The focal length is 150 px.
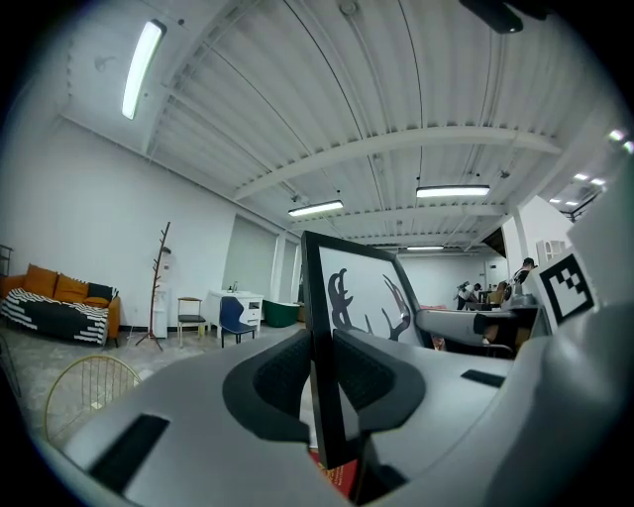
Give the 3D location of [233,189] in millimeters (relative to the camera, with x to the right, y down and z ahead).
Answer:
(-1740, -1316, 2674)

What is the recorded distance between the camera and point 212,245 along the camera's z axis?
8.270 ft

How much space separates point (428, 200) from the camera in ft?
7.881

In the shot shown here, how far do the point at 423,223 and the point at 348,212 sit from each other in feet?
6.395

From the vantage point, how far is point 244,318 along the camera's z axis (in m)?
2.560

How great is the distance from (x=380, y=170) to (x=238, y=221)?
9.825ft

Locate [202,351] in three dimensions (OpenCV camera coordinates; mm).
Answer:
(-1607, 1350, 1541)

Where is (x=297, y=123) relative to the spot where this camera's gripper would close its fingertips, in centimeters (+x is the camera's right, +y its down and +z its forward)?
(-24.3, -152.7, 124.7)

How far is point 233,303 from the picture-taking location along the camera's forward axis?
78.74 inches

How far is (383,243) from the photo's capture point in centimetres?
438.8

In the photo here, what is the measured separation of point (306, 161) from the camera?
185.9cm

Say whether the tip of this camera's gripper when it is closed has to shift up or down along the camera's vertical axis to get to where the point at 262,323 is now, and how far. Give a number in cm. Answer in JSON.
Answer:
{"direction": "down", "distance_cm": 161.1}

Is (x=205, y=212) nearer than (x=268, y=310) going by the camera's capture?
Yes

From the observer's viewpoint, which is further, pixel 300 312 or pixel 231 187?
pixel 300 312

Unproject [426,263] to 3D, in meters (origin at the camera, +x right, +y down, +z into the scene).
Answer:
(3.497, 0.325, 4.237)

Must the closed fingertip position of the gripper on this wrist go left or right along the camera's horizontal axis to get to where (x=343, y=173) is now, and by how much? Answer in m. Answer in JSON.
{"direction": "right", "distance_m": 0.373}

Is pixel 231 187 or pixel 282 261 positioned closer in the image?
pixel 231 187

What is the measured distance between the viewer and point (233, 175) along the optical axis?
2.255 m

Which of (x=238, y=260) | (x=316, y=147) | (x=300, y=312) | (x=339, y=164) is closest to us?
(x=316, y=147)

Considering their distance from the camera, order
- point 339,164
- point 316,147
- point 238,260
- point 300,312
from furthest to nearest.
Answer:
point 300,312 → point 238,260 → point 339,164 → point 316,147

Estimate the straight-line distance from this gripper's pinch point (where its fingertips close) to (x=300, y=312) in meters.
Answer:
4.217

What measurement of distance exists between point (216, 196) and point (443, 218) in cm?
498.5

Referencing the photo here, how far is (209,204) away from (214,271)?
1.310 meters

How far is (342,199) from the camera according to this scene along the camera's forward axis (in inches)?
111.35

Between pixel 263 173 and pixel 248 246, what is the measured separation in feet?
5.726

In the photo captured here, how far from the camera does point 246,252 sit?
3279 mm

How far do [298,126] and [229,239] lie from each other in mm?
2477
